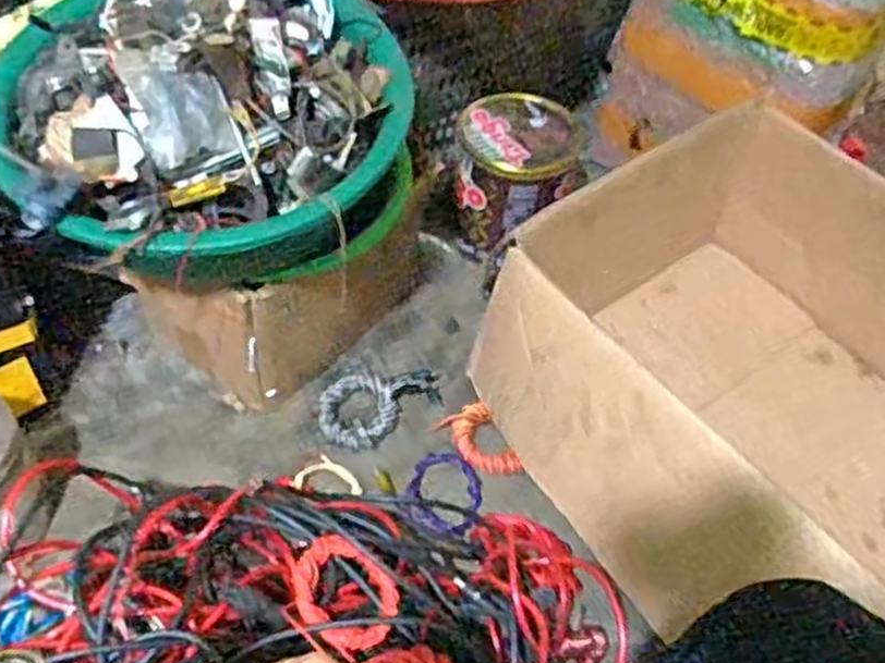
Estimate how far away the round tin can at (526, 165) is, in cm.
103.4
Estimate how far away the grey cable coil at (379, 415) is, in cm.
92.6
